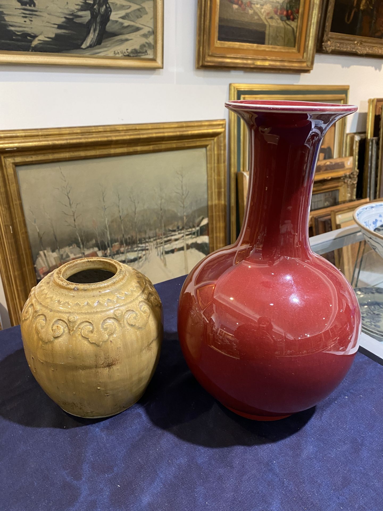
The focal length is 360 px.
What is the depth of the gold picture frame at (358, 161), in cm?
154.2
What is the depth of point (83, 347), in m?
0.465
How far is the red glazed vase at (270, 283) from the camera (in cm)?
43.8
